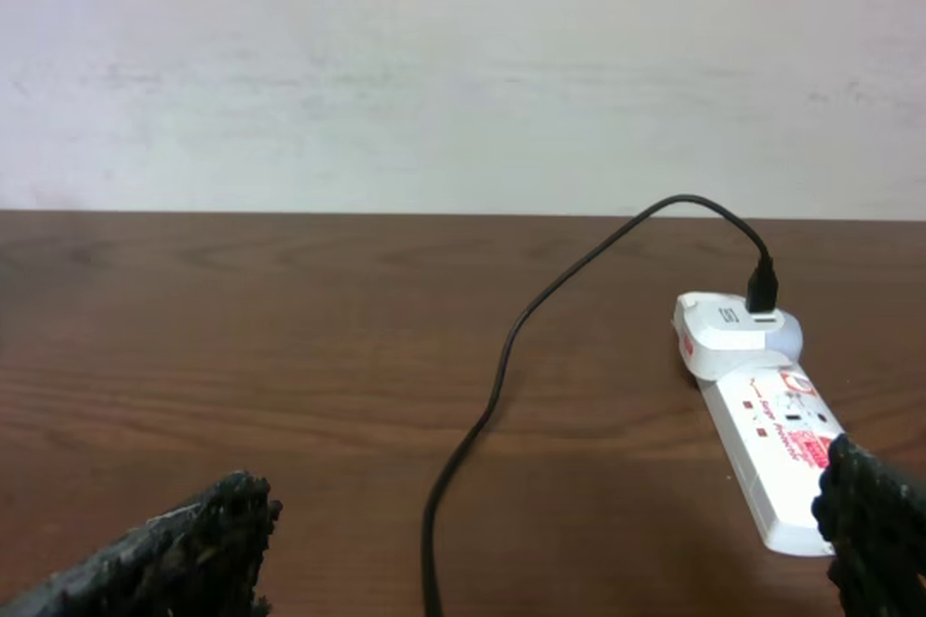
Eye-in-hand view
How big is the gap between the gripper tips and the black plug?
About 29.1cm straight-line.
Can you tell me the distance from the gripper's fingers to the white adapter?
Roughly 25.7cm.
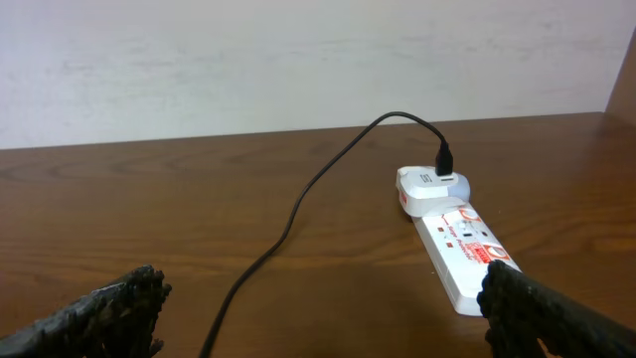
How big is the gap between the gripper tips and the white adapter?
About 24.9cm straight-line.
